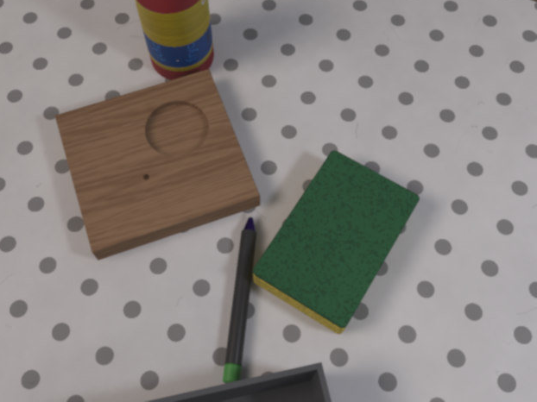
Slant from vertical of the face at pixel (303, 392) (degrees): 90
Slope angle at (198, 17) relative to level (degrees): 90
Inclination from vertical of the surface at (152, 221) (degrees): 90
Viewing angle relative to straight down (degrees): 23
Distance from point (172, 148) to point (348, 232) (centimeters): 15
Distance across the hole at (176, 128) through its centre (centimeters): 5
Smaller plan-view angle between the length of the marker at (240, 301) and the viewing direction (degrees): 4
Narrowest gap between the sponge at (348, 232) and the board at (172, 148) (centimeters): 3
